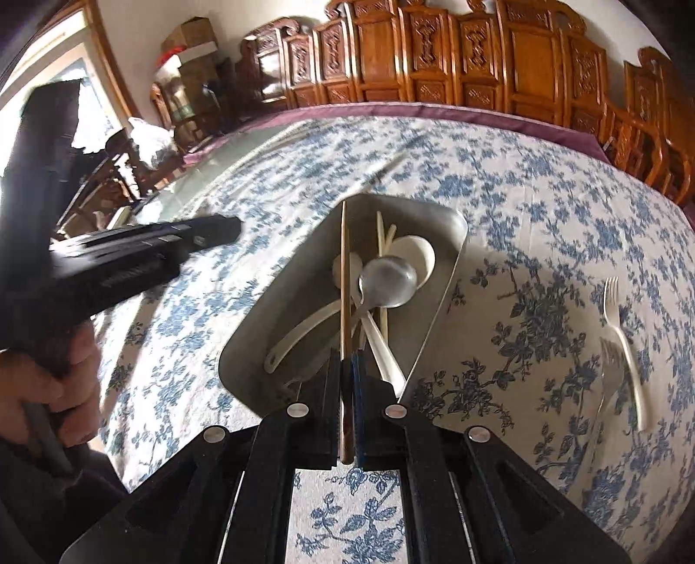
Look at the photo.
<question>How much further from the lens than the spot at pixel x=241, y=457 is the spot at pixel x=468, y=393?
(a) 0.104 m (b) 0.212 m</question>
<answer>(a)</answer>
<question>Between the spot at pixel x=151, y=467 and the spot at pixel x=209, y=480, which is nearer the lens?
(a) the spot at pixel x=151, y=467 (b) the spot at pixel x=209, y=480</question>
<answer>(b)</answer>
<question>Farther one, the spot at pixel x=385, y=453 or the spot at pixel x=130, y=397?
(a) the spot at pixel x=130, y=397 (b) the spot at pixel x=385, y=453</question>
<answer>(a)</answer>
